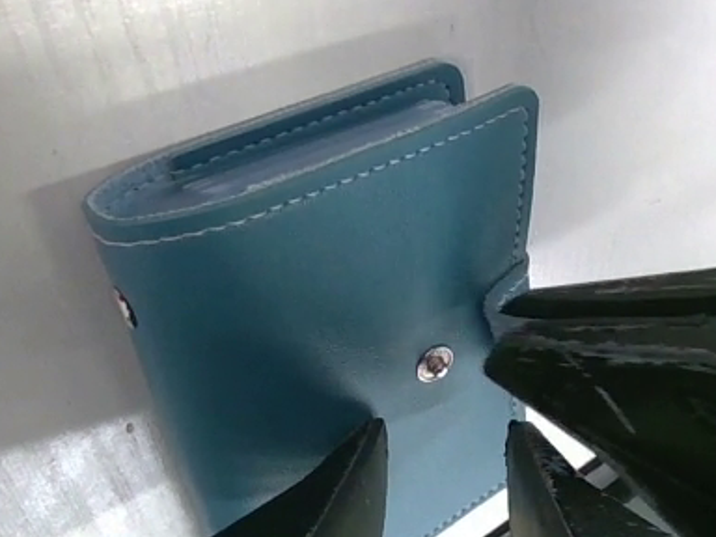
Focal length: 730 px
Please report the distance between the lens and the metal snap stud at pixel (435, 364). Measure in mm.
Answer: 152 millimeters
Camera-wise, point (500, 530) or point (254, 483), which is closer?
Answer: point (254, 483)
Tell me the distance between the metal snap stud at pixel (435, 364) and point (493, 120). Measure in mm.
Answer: 52 millimeters
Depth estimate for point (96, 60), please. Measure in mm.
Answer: 108 millimeters
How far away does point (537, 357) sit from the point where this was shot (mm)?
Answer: 136 millimeters
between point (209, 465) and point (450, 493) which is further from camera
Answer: point (450, 493)
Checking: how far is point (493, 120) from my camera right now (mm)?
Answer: 130 millimeters
